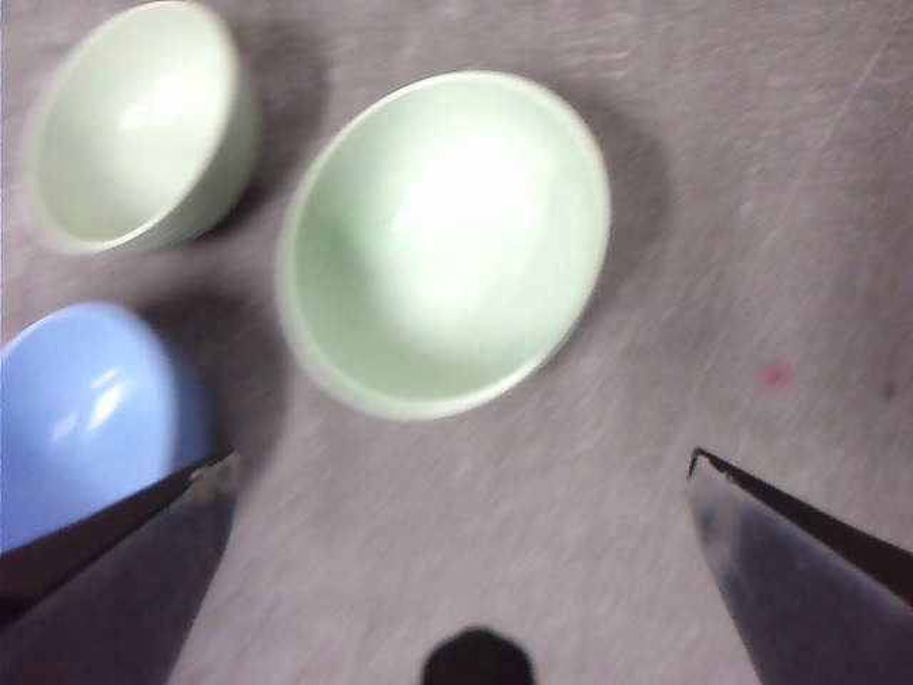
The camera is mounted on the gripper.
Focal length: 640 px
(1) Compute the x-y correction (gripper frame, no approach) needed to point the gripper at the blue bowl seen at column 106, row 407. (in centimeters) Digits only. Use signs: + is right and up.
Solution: [-20, -9]
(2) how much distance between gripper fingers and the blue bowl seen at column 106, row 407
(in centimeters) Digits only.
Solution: 29
